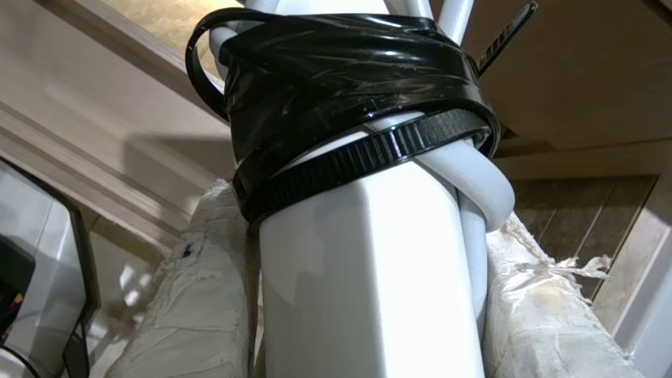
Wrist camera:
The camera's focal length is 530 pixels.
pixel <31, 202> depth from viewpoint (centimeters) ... 75
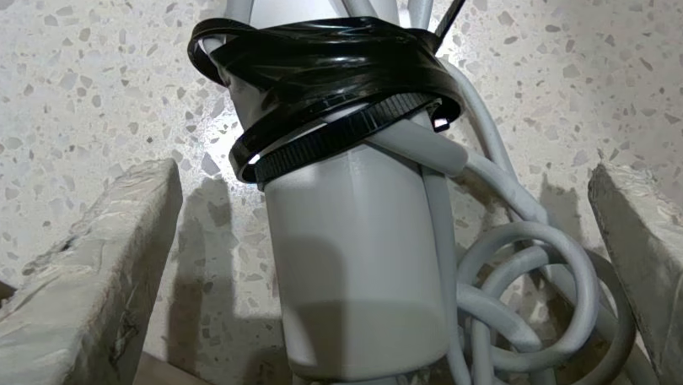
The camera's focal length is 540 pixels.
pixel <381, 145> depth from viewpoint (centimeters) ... 10
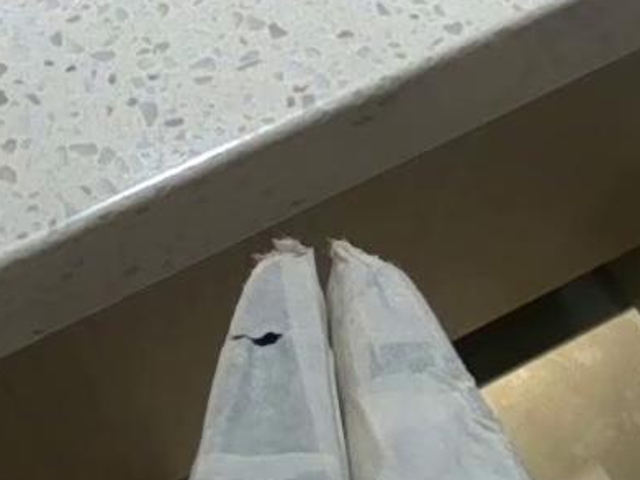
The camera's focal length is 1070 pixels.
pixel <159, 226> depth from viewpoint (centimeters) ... 20
